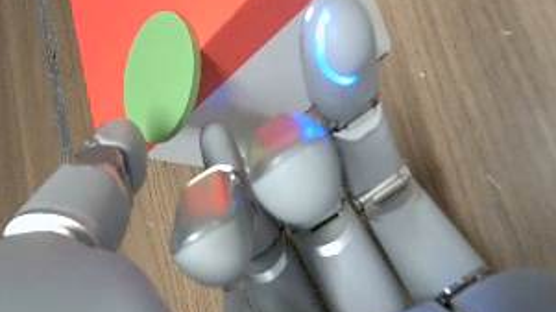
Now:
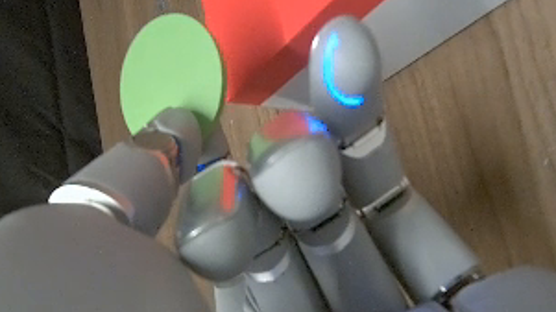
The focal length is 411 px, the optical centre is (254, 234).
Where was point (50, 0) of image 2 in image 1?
out of view
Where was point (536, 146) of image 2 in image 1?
hidden
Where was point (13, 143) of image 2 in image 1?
out of view
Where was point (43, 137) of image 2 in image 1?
out of view
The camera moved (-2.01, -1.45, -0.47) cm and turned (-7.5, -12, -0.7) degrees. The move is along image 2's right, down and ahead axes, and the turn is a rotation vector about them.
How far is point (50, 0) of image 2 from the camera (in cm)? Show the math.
In image 1: out of view, so can't triangulate
Depth by eye: about 64.3 cm
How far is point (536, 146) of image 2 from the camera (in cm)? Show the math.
In image 1: hidden, so can't triangulate
Depth by eye: about 16.7 cm
